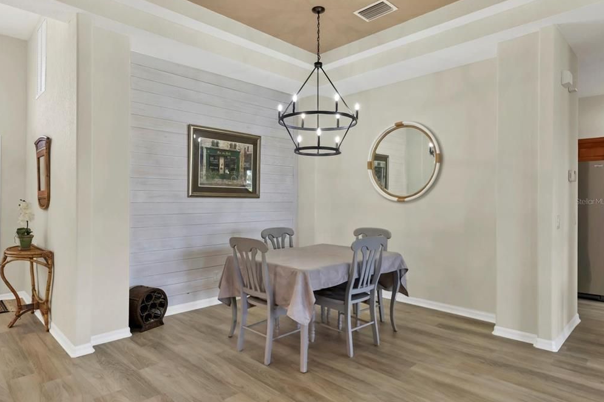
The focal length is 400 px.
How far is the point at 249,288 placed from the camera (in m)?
3.18

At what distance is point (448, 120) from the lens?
4.27 m

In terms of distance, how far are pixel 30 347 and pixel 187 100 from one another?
2711 mm

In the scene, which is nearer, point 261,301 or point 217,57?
point 261,301

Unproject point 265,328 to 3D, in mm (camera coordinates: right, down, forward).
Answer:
(-342, 1201, 3706)

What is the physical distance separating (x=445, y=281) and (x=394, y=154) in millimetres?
1557

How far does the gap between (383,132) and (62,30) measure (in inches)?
134

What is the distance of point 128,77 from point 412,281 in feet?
11.9

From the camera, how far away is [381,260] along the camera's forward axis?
3.29m

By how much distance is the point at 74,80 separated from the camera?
3096 mm

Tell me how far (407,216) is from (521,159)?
1.46 m

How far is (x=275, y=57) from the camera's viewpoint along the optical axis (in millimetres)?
4421

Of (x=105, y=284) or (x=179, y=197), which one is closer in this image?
(x=105, y=284)

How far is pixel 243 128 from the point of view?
4.79 m

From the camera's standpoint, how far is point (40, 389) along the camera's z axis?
2534 millimetres

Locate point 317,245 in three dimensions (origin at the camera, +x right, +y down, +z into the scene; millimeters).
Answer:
(159, 471, 4153)

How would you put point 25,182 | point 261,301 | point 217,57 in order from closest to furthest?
1. point 261,301
2. point 217,57
3. point 25,182

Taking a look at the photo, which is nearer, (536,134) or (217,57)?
(536,134)

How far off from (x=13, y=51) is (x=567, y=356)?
21.5ft

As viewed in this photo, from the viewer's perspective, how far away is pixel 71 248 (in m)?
3.17

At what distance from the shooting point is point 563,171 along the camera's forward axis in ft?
11.4

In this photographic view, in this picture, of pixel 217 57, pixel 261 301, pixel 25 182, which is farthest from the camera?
pixel 25 182

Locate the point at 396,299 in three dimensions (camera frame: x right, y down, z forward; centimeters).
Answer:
(112, 117, 469)
